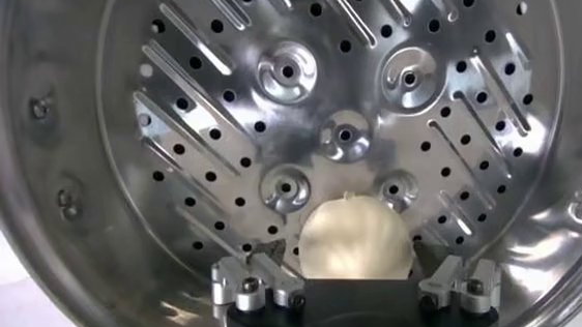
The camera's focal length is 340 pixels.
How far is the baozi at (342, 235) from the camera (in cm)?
23.7
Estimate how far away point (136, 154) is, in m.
0.204
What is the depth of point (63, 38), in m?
0.153
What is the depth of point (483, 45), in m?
0.200
